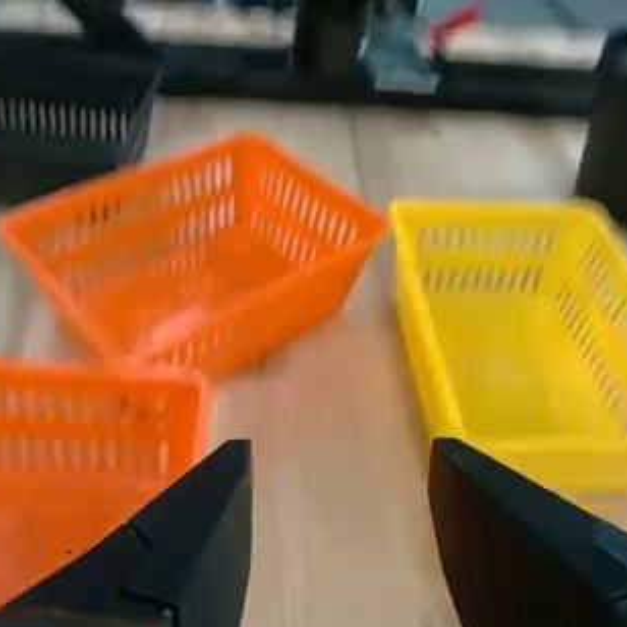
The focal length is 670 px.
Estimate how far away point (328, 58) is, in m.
0.500
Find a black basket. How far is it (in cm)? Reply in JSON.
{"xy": [62, 115], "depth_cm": 44.1}
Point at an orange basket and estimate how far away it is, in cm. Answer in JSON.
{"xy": [192, 255], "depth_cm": 37.6}
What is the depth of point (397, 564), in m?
0.263
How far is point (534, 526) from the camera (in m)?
0.074
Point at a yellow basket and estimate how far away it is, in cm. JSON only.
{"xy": [558, 375], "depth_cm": 33.9}
